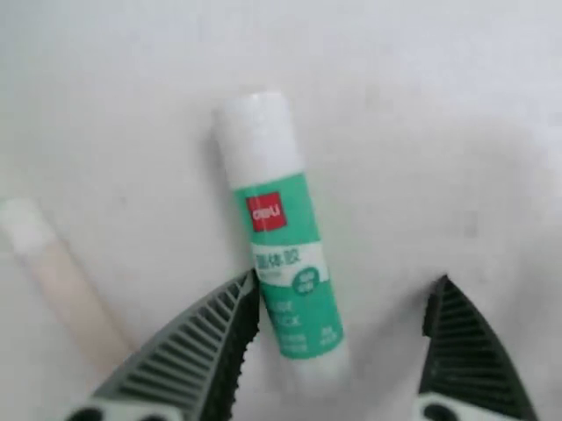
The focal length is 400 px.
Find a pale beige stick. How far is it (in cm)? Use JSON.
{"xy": [52, 281], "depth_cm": 14.6}
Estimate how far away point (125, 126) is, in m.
0.135
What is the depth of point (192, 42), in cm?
12.8
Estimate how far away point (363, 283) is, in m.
0.146
